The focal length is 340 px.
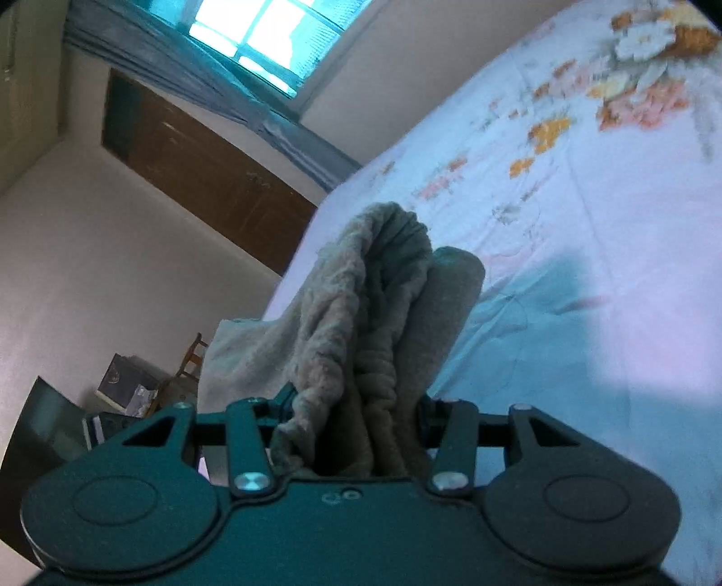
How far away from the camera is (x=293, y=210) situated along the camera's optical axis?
204.2 centimetres

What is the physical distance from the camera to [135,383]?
173.2 cm

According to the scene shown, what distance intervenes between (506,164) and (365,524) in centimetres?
44.9

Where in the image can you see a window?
(271,50)

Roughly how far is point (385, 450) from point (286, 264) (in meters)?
2.512

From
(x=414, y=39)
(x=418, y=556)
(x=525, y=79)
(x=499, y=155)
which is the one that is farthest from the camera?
(x=414, y=39)

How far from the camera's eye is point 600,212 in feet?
0.709

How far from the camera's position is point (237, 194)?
2.062m

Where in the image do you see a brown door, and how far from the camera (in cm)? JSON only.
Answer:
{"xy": [203, 171], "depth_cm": 195.6}

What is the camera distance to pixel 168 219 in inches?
89.13

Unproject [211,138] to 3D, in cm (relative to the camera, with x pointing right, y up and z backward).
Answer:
(-88.9, 104.6, -172.0)

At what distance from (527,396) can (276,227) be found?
87.22 inches

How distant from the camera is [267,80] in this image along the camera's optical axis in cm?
145.5

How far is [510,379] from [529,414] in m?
0.155

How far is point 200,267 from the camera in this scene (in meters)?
2.341

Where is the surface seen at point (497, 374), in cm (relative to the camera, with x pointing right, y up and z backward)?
(10.6, -4.9, -23.4)

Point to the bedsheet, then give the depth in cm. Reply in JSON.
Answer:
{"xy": [587, 203], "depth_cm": 23.3}

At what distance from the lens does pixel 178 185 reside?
2.121 meters

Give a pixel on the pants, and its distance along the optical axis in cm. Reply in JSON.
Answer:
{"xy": [384, 289], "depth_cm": 13.0}

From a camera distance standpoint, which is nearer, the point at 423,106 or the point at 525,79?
the point at 525,79

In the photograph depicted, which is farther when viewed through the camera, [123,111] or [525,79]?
[123,111]
